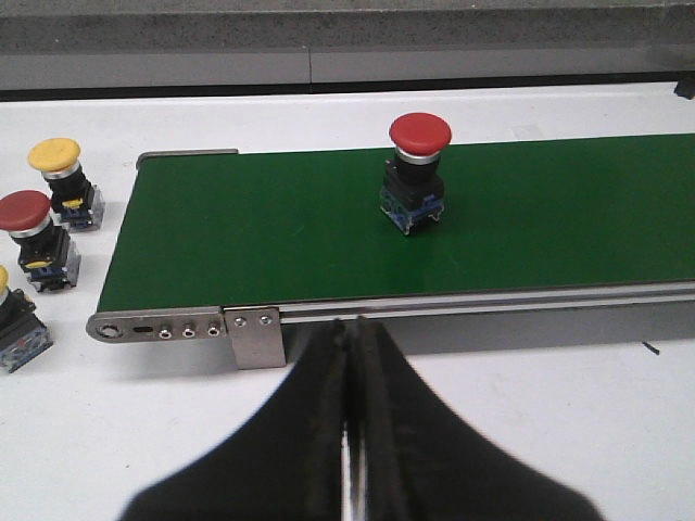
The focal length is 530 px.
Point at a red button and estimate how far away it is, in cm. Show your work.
Position in the image: (418, 132)
Edges: (390, 134), (451, 134)
Size in the image = 451 - 390 = 61 px
Actual size: about 3.6 cm
Depth = focal length * actual size / size in the image = 530 * 3.6 / 61 = 31.3 cm
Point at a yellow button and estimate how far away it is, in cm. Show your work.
Position in the image: (57, 154)
Edges: (28, 154), (78, 154)
Size in the image = 78 - 28 = 50 px
Actual size: about 3.7 cm
Depth = focal length * actual size / size in the image = 530 * 3.7 / 50 = 39.2 cm
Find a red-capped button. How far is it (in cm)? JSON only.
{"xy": [25, 208], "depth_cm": 37.1}
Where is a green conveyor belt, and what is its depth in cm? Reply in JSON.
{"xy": [244, 228], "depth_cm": 36.9}
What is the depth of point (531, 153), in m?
0.427
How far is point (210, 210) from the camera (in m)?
0.381
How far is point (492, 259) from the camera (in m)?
0.350
